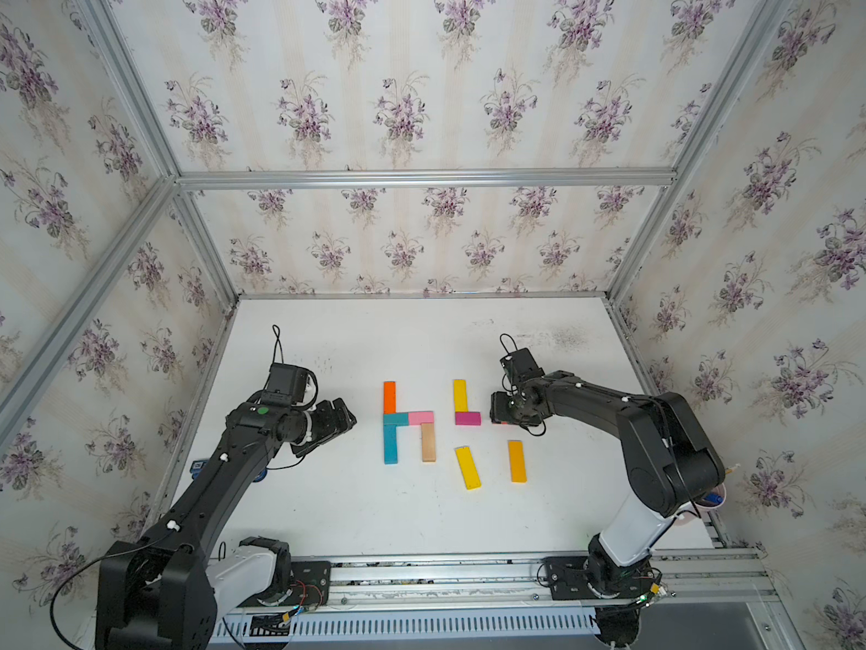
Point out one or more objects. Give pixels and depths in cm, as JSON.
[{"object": "yellow long wooden block", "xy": [471, 480], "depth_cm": 87.4}, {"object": "magenta wooden block", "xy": [461, 418], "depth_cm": 96.1}, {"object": "amber long wooden block", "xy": [518, 466], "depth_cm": 88.9}, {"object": "yellow short wooden block", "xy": [461, 389], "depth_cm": 101.2}, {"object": "orange wooden block", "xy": [390, 387], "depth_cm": 101.3}, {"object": "natural beige wooden block", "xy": [428, 431], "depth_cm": 93.9}]
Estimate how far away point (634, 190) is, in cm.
102.5
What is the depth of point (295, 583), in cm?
73.9
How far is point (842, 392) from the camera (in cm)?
64.8
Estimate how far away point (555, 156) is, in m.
0.96
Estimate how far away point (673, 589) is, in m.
0.74
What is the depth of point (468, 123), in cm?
90.6
